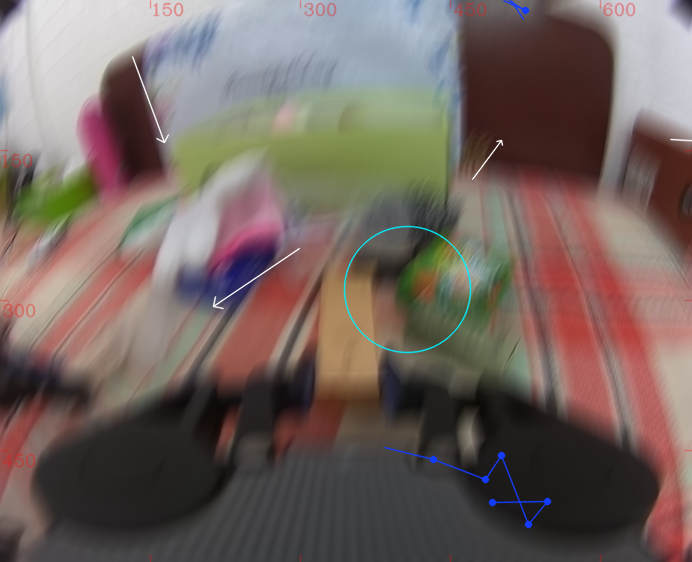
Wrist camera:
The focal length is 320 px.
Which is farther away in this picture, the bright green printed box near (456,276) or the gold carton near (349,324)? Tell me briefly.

The bright green printed box is deeper.

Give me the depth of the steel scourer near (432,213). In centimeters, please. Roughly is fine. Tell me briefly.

22 centimetres.

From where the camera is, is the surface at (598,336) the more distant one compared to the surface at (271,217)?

No

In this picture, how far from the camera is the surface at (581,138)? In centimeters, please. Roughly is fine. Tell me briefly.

Around 30 centimetres.

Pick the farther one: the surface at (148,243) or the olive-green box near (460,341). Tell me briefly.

The surface at (148,243) is further.

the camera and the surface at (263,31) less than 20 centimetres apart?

No

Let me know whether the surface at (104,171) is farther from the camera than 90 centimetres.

No

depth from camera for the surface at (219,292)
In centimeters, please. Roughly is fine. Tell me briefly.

I'd estimate 21 centimetres.

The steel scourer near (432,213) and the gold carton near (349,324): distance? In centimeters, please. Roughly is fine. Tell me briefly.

The distance is about 12 centimetres.

